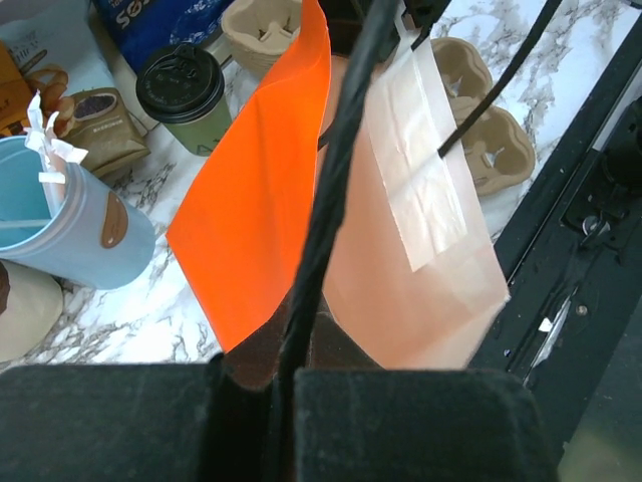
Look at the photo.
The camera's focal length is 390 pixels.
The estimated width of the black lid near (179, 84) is 8.6 cm.
